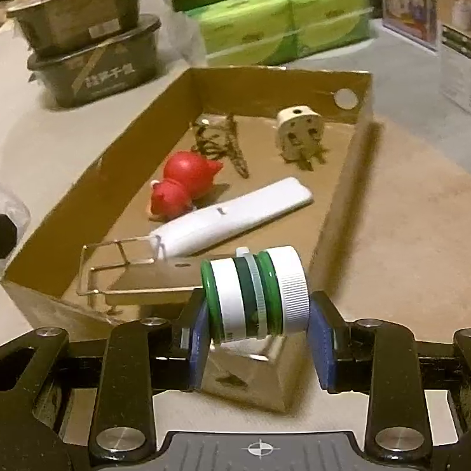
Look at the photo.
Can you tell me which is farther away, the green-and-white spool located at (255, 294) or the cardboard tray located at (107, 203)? cardboard tray
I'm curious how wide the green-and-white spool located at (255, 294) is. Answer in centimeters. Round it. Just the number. 3
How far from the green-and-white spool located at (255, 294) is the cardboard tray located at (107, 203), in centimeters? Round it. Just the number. 32
